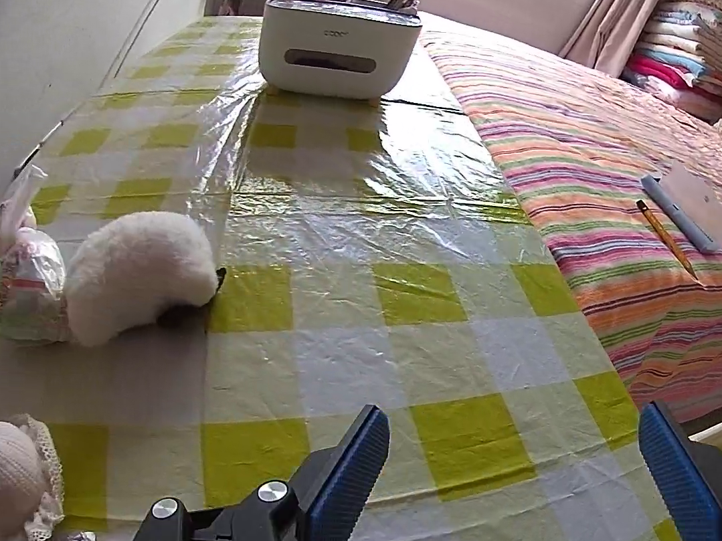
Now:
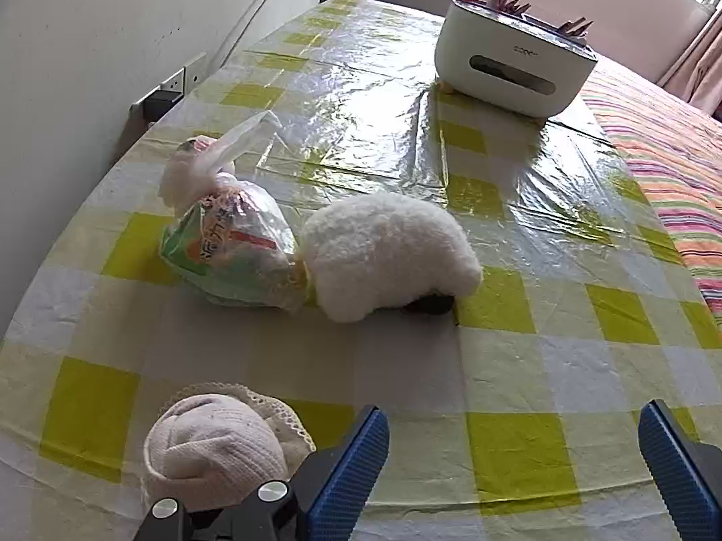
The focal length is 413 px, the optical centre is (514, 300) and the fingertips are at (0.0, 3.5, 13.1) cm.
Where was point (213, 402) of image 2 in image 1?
out of view
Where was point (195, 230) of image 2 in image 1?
out of view
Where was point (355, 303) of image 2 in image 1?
[96, 326]
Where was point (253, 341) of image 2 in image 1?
[45, 375]
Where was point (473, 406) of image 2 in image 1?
[209, 417]
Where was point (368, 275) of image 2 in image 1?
[100, 297]
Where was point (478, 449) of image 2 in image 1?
[209, 463]
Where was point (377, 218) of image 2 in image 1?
[111, 240]
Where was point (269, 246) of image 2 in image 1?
[41, 287]
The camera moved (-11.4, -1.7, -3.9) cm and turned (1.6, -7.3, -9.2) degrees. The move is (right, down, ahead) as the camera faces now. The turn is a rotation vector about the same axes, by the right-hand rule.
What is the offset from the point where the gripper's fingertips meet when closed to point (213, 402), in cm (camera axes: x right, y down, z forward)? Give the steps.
Match in image 1: out of view, so can't triangulate
Depth by eye ≈ 11.8 cm
Right of the camera ≈ -11.0 cm
Down from the camera ≈ 3.7 cm
From the fingertips = (right, down, depth) - fingertips = (-11.0, 3.7, 11.8) - (0.0, 3.5, 13.1) = (-11.0, 0.2, -1.3) cm
Would the fingertips close on that exact spot? no
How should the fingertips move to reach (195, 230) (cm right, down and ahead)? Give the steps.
Match in image 1: out of view, so can't triangulate
Depth by eye ≈ 14.9 cm
Right of the camera ≈ -15.0 cm
Down from the camera ≈ -3.3 cm
From the fingertips = (right, down, depth) - fingertips = (-15.0, -3.3, 14.9) - (0.0, 3.5, 13.1) = (-15.0, -6.8, 1.8) cm
Would the fingertips close on that exact spot? no
